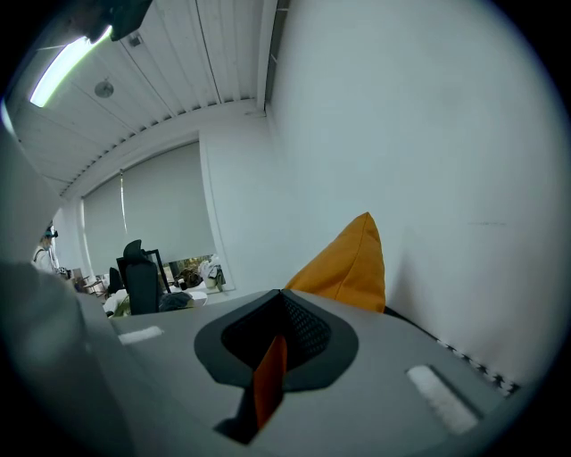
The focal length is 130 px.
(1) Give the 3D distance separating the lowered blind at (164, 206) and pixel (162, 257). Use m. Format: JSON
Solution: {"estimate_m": 0.82}
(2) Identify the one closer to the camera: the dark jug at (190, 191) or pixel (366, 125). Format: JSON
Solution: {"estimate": null}
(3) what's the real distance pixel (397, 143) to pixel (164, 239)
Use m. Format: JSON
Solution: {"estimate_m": 2.65}
